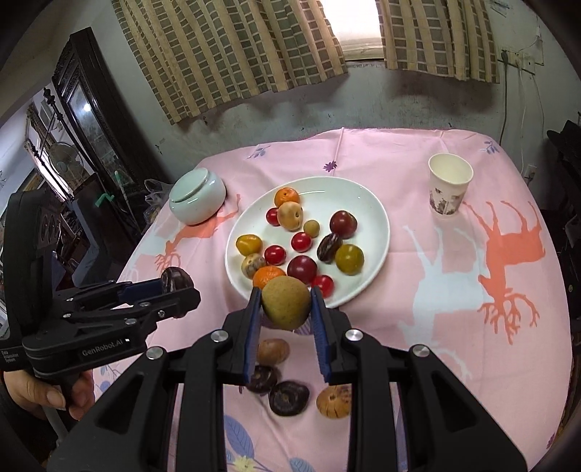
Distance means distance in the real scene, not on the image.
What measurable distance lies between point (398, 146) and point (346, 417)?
1.611ft

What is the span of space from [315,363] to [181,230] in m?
0.42

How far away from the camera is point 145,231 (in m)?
1.38

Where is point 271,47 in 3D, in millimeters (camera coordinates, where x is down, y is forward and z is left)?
(-649, 553, 56)

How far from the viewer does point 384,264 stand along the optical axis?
0.953ft

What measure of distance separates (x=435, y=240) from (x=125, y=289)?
0.38 meters

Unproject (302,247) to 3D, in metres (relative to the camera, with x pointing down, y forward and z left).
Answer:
(0.015, 0.328, -0.022)

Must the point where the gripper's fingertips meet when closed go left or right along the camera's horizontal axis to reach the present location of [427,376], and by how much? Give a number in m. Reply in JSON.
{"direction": "right", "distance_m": 0.044}

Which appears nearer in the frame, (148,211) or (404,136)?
(404,136)

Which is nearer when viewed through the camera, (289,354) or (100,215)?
(289,354)

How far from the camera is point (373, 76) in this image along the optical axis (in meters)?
0.68

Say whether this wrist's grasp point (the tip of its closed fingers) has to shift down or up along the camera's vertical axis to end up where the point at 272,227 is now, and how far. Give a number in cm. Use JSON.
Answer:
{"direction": "up", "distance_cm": 5.5}

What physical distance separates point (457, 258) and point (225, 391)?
0.37 m

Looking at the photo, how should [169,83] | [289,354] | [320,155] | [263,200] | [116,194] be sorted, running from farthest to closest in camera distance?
[116,194], [169,83], [320,155], [263,200], [289,354]

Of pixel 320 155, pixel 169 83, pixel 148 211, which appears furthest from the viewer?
pixel 148 211

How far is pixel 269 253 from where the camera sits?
326 millimetres

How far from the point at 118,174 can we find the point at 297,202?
1.51 metres

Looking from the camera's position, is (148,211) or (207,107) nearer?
(207,107)

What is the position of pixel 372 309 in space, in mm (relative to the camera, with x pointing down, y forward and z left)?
(91, 258, -107)

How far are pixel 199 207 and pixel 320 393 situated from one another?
409mm

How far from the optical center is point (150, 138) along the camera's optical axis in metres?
1.19

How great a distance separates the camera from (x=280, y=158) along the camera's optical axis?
0.53 m

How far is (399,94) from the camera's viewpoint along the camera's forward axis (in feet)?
2.29

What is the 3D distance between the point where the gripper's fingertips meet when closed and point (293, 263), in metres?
0.16

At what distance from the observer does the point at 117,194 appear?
1341 mm

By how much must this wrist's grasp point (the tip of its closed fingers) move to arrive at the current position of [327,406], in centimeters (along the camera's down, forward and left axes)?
(13.6, 4.9, -4.0)

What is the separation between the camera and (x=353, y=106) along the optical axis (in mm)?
816
